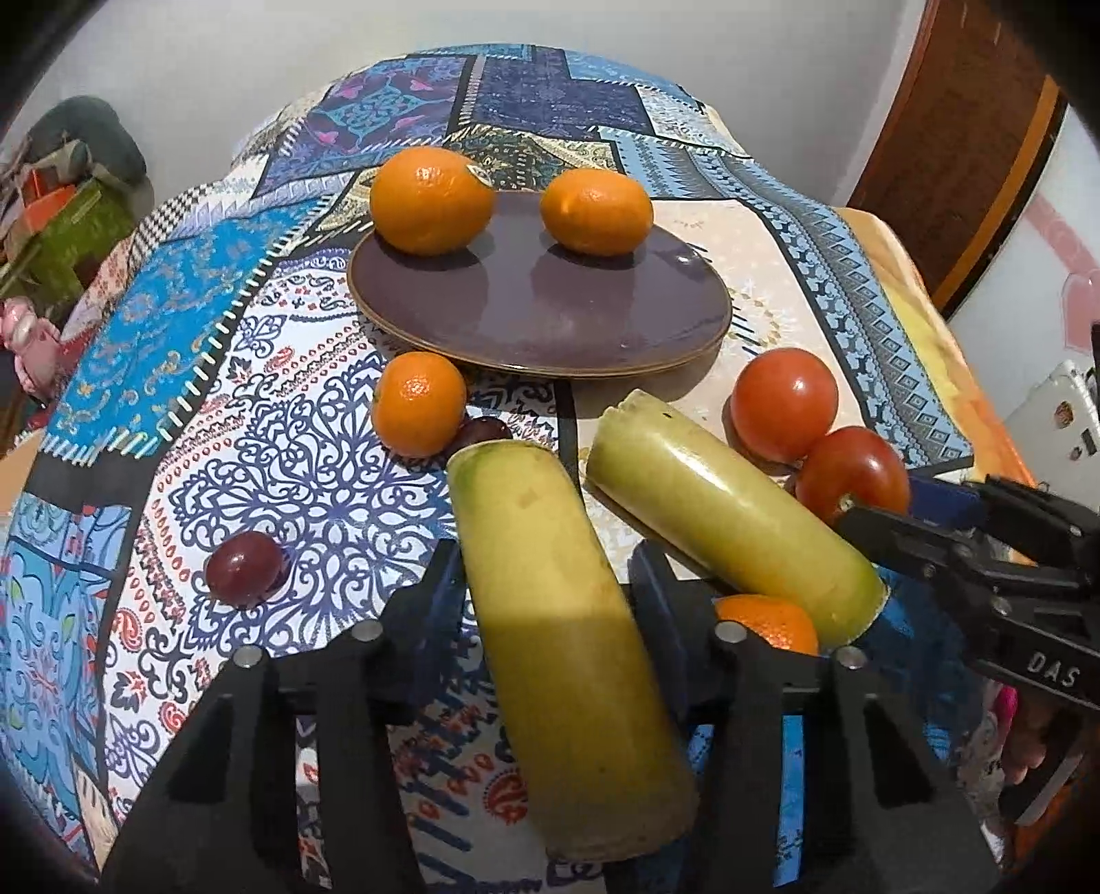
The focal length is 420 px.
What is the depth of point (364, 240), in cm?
18.9
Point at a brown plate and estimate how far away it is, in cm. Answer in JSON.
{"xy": [517, 302], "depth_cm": 19.5}
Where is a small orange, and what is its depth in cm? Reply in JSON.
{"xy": [418, 408], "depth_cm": 12.1}
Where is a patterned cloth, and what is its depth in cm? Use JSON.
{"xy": [212, 414], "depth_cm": 14.0}
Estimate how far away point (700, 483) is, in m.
0.11
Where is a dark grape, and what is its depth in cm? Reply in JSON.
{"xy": [246, 566], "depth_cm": 9.5}
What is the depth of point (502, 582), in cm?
9.1
